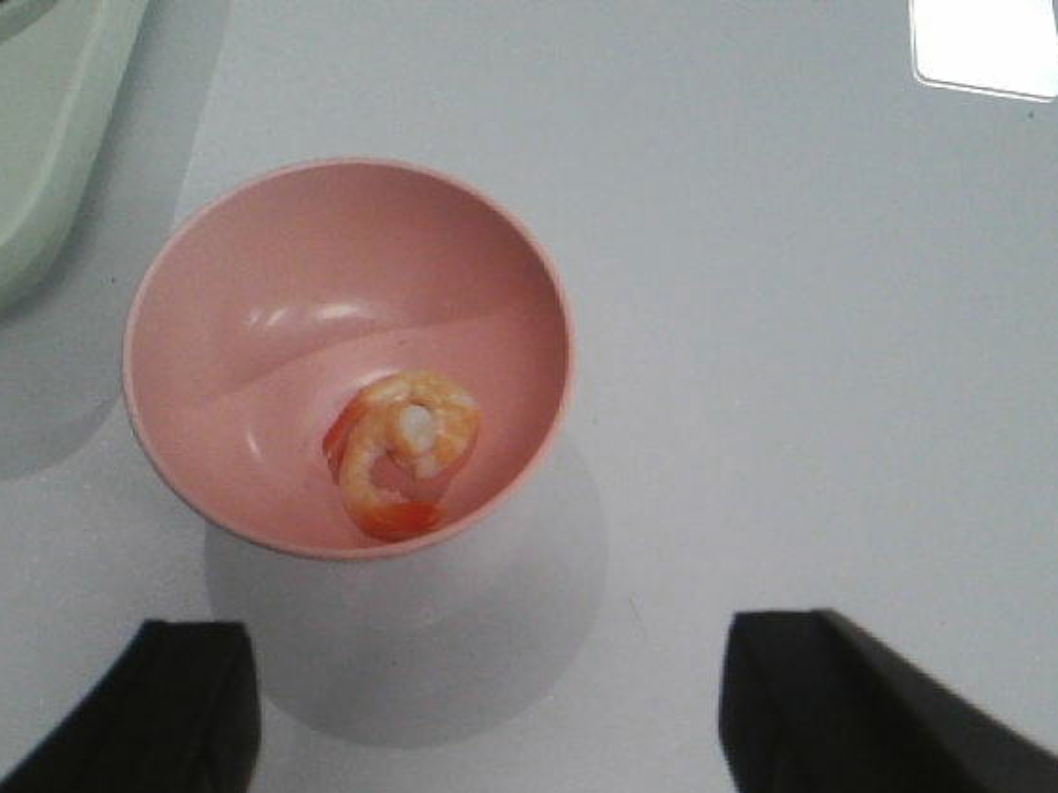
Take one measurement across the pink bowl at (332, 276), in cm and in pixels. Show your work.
True span ≈ 13.4 cm
Edges: (124, 359), (571, 359)
Span in the image = 571 - 124 = 447 px
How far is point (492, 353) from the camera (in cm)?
32.6
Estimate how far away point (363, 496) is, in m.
0.308
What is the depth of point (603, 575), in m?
0.320
